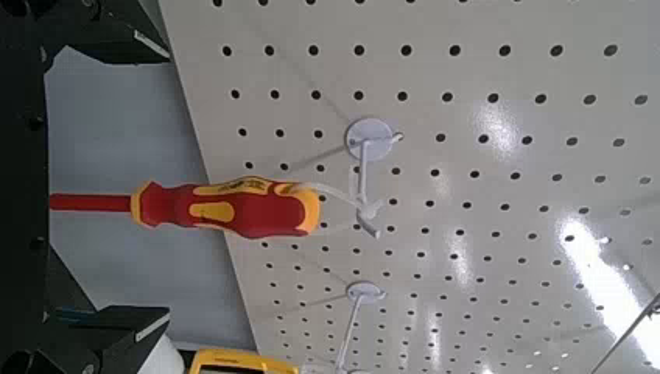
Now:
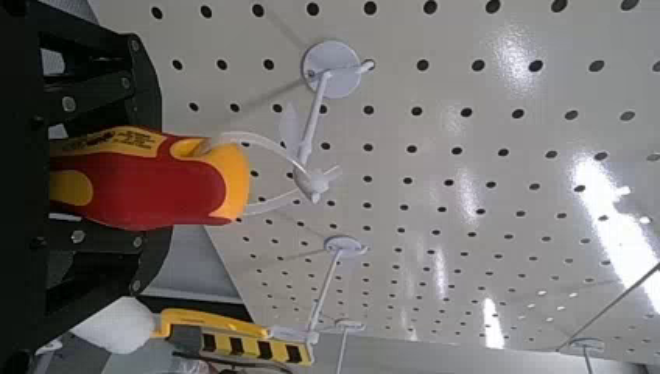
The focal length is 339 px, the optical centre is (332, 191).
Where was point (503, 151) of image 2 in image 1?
[505, 206]
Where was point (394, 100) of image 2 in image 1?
[417, 163]
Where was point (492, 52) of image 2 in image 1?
[494, 129]
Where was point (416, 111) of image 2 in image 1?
[434, 172]
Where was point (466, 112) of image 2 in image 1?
[474, 174]
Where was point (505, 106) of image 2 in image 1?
[504, 170]
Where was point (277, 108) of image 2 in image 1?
[320, 168]
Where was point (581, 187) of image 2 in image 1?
[571, 237]
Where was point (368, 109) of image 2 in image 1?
[395, 170]
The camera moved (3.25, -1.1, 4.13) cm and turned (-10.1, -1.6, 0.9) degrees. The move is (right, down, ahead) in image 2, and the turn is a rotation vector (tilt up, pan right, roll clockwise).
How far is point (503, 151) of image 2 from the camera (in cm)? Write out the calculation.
Same point in image 1: (505, 206)
Lens distortion: small
With the camera's turn undone = (505, 206) rotated by (10.1, 1.6, -0.9) degrees = (518, 143)
Shift in x = 518 − 503 = 15 px
Pixels from centre = 518 − 332 = 186 px
Depth = (focal length × move right − pixels from centre × move ahead) ÷ shift = (339 × 3.25 − 186 × 4.13) ÷ 15 = (1101.75 − 768.18) ÷ 15 = 333.57 ÷ 15 = 22.2 cm
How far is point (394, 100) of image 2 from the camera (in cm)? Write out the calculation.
Same point in image 1: (417, 163)
Lens distortion: small
With the camera's turn undone = (417, 163) rotated by (10.1, 1.6, -0.9) degrees = (429, 99)
Shift in x = 429 − 394 = 35 px
Pixels from centre = 429 − 332 = 97 px
Depth = (focal length × move right − pixels from centre × move ahead) ÷ shift = (339 × 3.25 − 97 × 4.13) ÷ 35 = (1101.75 − 400.61) ÷ 35 = 701.14 ÷ 35 = 20.0 cm
